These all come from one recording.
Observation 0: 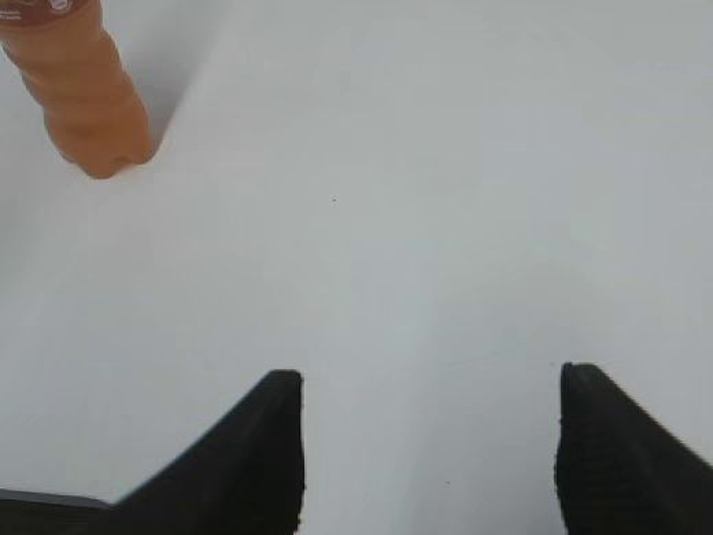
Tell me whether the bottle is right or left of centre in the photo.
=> left
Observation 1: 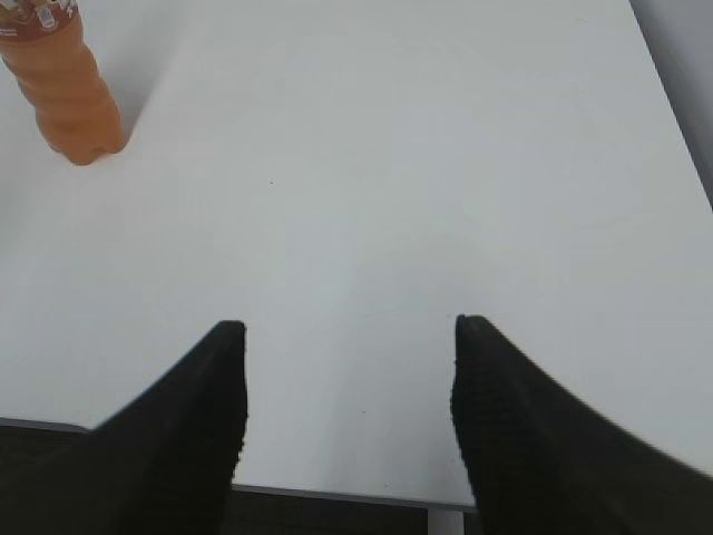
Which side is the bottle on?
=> left
